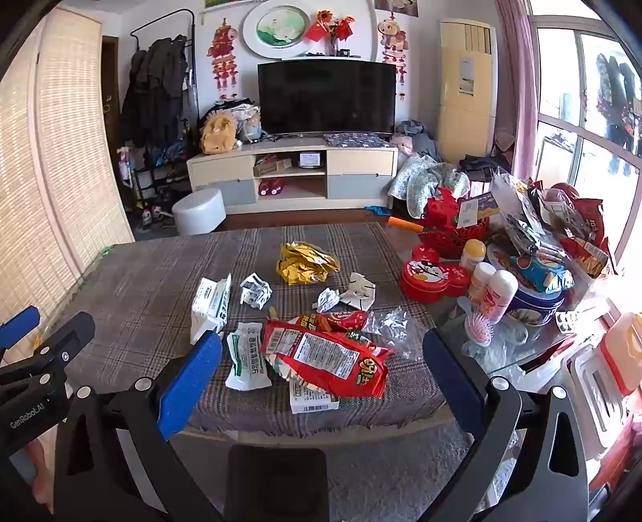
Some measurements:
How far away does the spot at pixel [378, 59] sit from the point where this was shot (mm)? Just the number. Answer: 1501
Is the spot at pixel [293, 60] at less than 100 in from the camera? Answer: yes
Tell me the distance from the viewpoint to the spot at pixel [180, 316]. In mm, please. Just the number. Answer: 444
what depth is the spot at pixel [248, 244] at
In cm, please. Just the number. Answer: 66.1
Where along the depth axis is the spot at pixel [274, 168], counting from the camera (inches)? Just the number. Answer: 65.5
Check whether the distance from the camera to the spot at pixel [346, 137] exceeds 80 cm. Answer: yes
